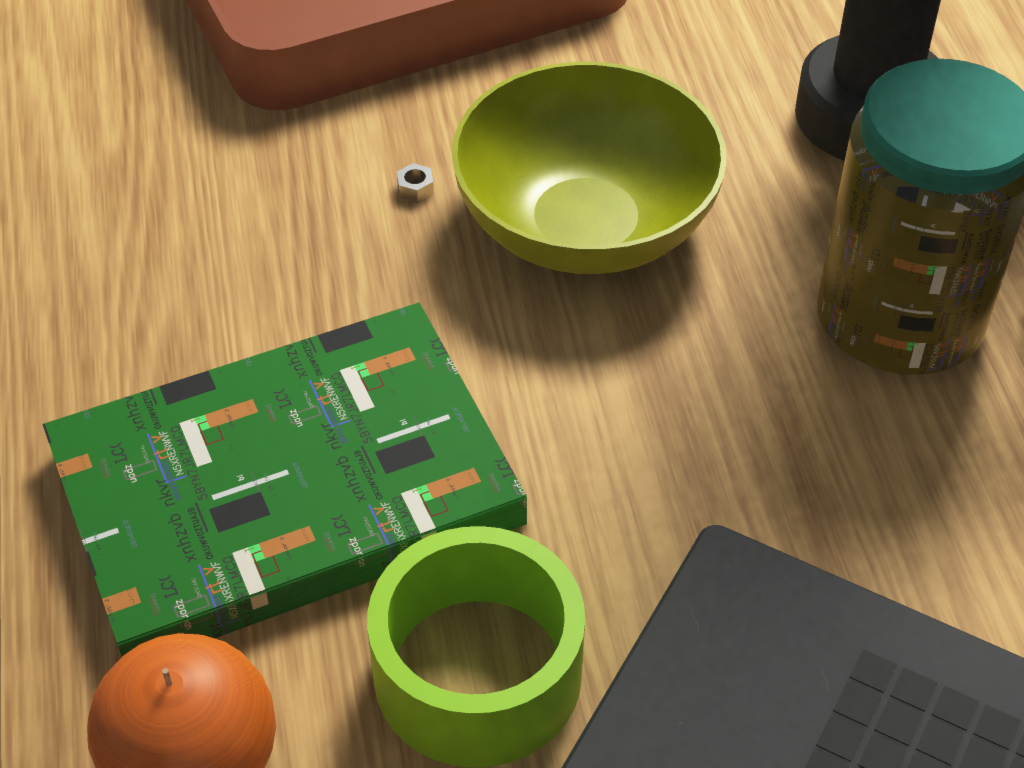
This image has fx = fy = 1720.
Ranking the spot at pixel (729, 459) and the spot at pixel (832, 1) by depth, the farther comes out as the spot at pixel (832, 1).
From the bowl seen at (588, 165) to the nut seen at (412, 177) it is 3.9 inches.
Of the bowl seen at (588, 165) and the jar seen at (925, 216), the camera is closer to the jar.
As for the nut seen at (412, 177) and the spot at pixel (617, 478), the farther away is the nut seen at (412, 177).
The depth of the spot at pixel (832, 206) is 38.0 inches.
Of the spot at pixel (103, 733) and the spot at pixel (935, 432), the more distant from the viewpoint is the spot at pixel (935, 432).
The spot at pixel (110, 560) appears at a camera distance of 30.9 inches.
